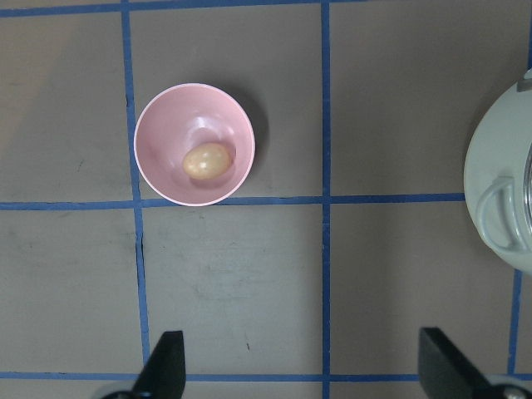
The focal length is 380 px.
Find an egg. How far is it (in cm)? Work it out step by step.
Pixel: (207, 160)
Endpoints: (183, 169), (228, 154)
Size in pixels = sqrt((228 - 183)^2 + (169 - 154)^2) = 47 px
True size ≈ 5.7 cm
Distance from the camera = focal length * true size / size in pixels = 380 * 5.7 / 47 = 46.1 cm
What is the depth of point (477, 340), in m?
0.497
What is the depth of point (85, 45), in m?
0.473
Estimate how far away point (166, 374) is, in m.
0.123
